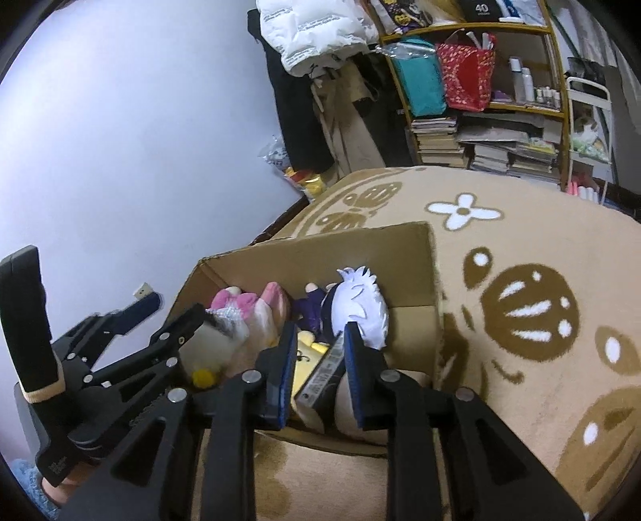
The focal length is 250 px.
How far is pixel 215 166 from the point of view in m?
0.982

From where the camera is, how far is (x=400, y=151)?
1.008 meters

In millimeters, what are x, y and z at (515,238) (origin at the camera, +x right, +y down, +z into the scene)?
(242, -34, 234)

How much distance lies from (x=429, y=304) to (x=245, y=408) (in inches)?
8.17

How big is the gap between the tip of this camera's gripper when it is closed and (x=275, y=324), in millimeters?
123

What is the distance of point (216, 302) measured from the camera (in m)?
0.259

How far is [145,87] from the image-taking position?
0.628 meters

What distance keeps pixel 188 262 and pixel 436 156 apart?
1.207 meters

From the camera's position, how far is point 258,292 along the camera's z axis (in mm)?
285

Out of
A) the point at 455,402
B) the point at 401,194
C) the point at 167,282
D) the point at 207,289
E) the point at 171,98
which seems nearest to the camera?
the point at 455,402

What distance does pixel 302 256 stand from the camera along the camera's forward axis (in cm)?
21.7

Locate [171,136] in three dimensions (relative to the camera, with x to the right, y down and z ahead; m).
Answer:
(-0.628, -0.547, 0.800)

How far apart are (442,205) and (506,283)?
0.166 meters

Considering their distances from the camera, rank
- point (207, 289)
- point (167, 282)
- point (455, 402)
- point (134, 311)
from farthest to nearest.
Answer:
point (167, 282), point (207, 289), point (134, 311), point (455, 402)

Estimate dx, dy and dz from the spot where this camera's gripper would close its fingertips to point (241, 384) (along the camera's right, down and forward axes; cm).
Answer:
(-2.7, 0.3, -5.7)

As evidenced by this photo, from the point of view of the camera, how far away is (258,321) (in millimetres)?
226

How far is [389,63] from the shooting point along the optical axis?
688 millimetres

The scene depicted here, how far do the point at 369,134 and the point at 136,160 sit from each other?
3.288 feet

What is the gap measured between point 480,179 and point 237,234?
1077 mm

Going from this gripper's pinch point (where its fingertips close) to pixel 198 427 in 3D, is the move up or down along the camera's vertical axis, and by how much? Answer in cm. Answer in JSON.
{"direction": "down", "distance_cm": 1.9}

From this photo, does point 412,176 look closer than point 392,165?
Yes

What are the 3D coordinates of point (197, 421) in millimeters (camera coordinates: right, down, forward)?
(-41, 52, 63)

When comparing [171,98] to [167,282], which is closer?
[171,98]

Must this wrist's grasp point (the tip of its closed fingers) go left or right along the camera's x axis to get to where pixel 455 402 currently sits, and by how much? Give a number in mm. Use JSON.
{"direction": "right", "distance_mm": 41}

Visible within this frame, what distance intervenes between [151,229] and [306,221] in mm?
802

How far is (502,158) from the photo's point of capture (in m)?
0.720

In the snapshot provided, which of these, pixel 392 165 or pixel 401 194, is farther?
pixel 392 165
